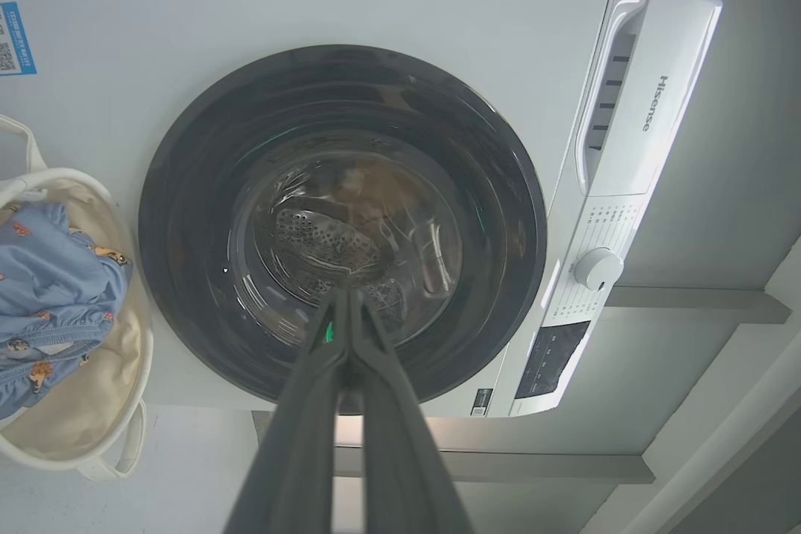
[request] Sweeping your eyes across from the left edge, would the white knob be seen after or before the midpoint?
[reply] After.
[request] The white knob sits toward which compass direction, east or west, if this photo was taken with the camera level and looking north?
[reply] East.
